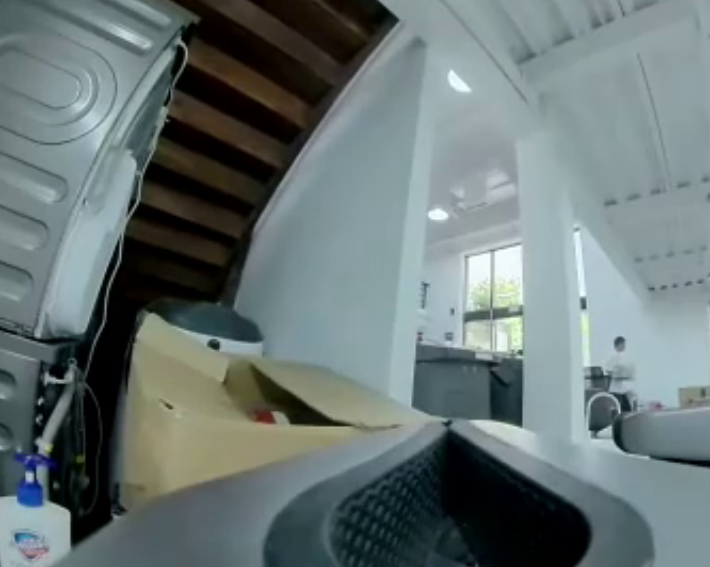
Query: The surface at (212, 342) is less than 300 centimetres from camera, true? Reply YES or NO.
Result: YES
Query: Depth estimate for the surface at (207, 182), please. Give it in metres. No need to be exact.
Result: 1.75 metres
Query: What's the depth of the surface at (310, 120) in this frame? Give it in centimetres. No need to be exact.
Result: 163 centimetres
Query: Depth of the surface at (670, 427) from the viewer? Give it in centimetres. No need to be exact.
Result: 10 centimetres
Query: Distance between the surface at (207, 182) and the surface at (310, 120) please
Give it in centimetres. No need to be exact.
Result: 66 centimetres
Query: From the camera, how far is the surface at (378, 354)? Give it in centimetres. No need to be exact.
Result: 95 centimetres
